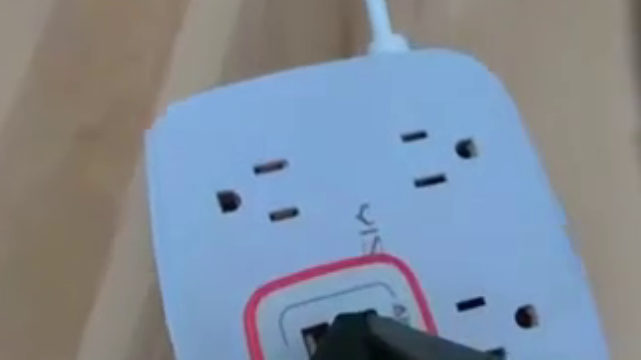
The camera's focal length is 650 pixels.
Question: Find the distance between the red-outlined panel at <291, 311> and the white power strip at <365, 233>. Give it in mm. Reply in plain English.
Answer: 21 mm

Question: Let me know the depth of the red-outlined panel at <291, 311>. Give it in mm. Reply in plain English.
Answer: The depth is 113 mm.

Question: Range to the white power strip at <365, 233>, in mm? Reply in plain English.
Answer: Roughly 122 mm from the viewpoint.

